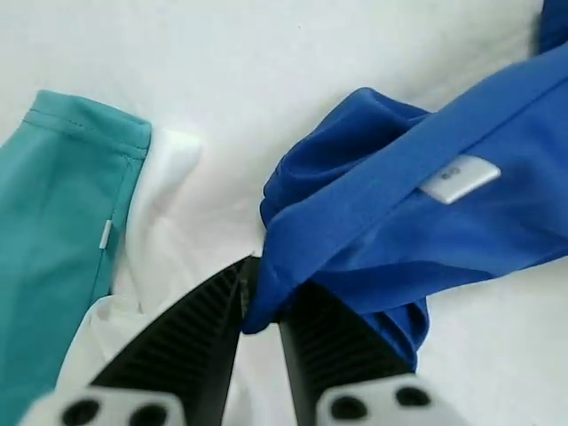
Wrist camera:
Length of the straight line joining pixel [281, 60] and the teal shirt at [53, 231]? 0.128 meters
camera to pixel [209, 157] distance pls 0.192 meters
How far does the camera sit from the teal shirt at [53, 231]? 0.183 meters
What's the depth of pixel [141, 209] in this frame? 0.193 meters
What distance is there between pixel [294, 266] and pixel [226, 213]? 0.089 meters
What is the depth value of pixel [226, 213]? 0.195 meters
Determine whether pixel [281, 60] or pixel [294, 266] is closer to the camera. Pixel [294, 266]
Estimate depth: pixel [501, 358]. 0.179 meters
